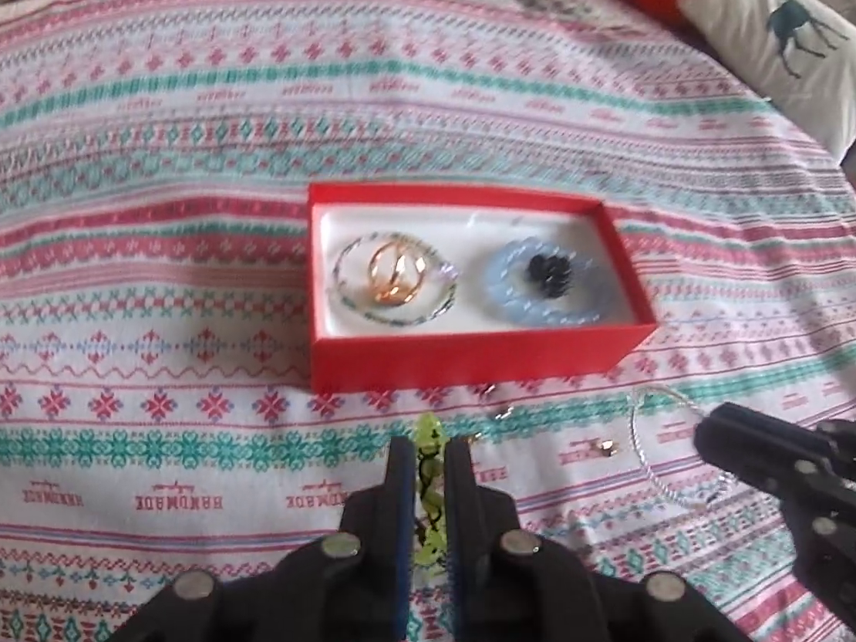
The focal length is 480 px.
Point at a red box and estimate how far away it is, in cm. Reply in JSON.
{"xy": [409, 359], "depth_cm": 21.6}
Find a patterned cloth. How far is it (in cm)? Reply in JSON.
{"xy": [71, 407], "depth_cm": 18.2}
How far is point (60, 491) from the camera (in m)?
0.166
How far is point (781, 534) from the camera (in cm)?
23.7
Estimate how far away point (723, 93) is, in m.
0.417
